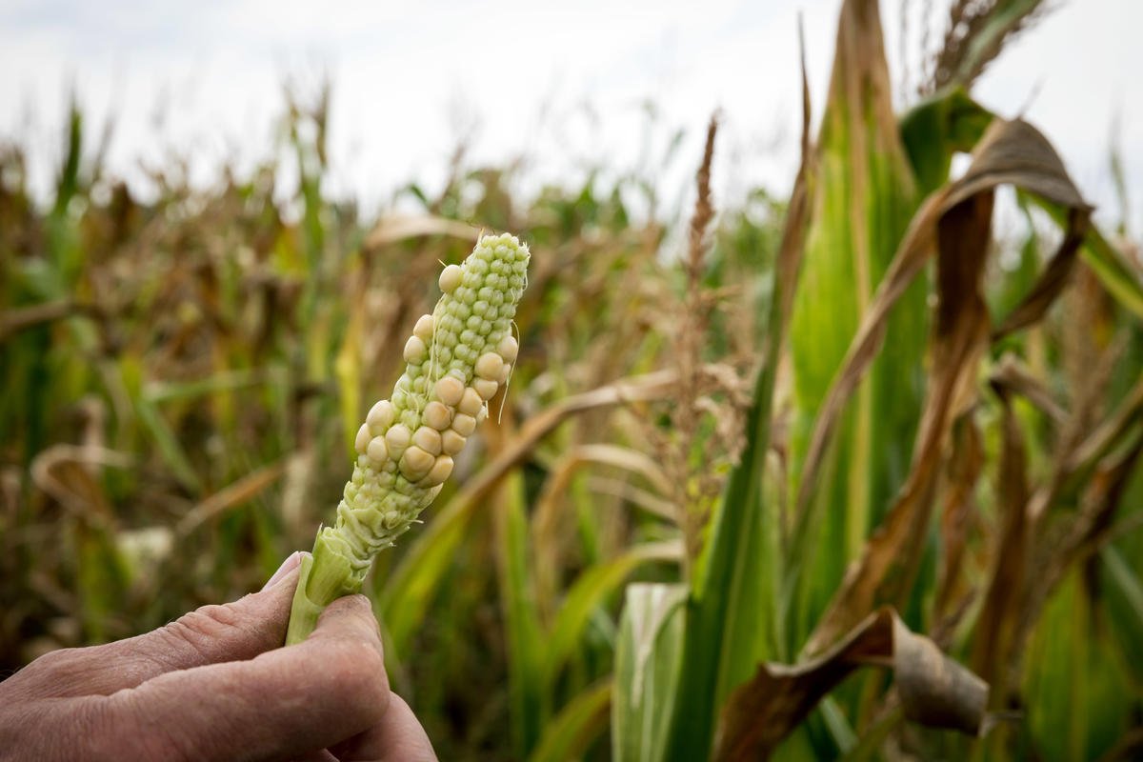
So how far away from us is the spot at x=509, y=260 in this picture?
A: 5.6 inches
B: 12.2 inches
B: 12.2 inches

For this image, determine the depth of the corn cob.
A: 7.7 inches
B: 12.4 inches
C: 2.9 inches
D: 4.7 inches
B: 12.4 inches

Of the spot at x=361, y=516 and the spot at x=182, y=647, is the latter farther from the camera?
A: No
B: Yes
B: Yes

Compute the depth of the spot at x=470, y=382 in camera coordinates.
A: 26.2 inches
B: 5.9 inches
C: 12.5 inches
D: 2.8 inches
C: 12.5 inches

